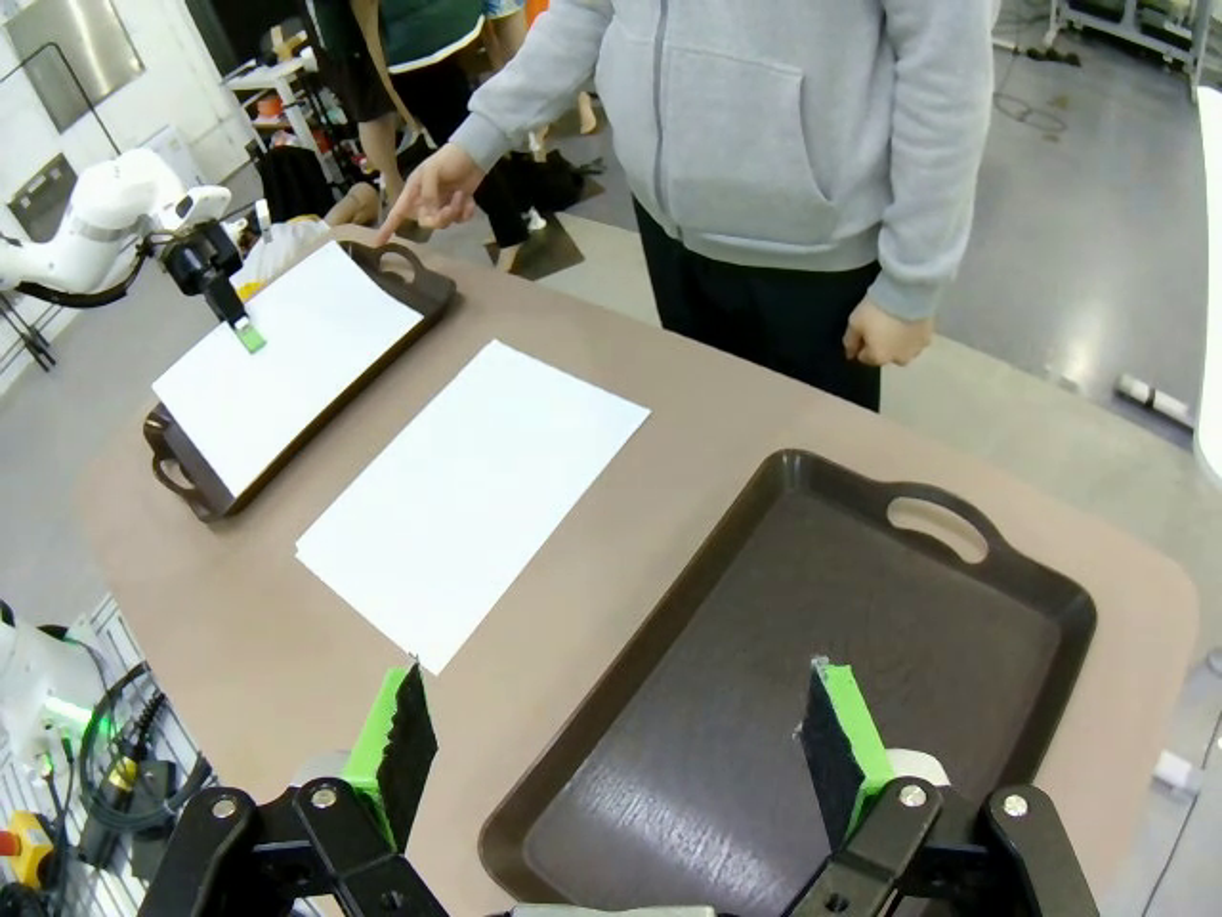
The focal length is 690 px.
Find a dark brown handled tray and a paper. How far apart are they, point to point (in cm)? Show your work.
Dark brown handled tray: pixel (673, 797), depth ≈ 42.2 cm
Paper: pixel (422, 545), depth ≈ 58.7 cm
Gap across the image ≈ 25.8 cm
Depth gap = 58.7 − 42.2 = 16.5 cm
Total distance = √(gap across the image² + depth gap²) = √(25.8² + 16.5²) = 30.6 cm
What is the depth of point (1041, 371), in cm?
163.1
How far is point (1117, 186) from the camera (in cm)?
205.6
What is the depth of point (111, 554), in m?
0.668
